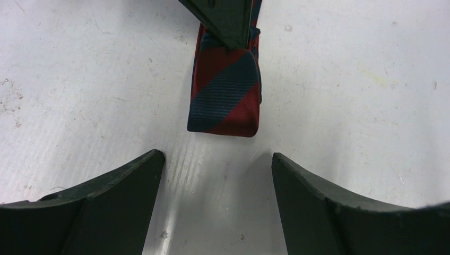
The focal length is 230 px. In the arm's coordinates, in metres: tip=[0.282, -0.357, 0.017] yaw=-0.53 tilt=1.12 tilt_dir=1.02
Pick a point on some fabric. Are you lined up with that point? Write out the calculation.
Fabric: at (225, 90)
Going straight down, the gripper lands at: (215, 157)
Gap right in the image: about 0.005 m
Gap up in the image: about 0.037 m
Image right, in the arm's axes = (cos(yaw), sin(yaw)) = (cos(-0.53), sin(-0.53)) = (0.863, -0.506)
Image up, in the arm's axes = (-sin(yaw), cos(yaw)) = (0.506, 0.863)
Move = gap right * image right + gap up * image up = 0.005 * (0.863, -0.506) + 0.037 * (0.506, 0.863) = (0.023, 0.029) m
Goal = tip + move = (0.282, -0.357) + (0.023, 0.029) = (0.305, -0.328) m
Distance to move = sqrt(0.023^2 + 0.029^2) = 0.037 m
Lined up (within 0.02 m)? 0.037 >= 0.02, so no
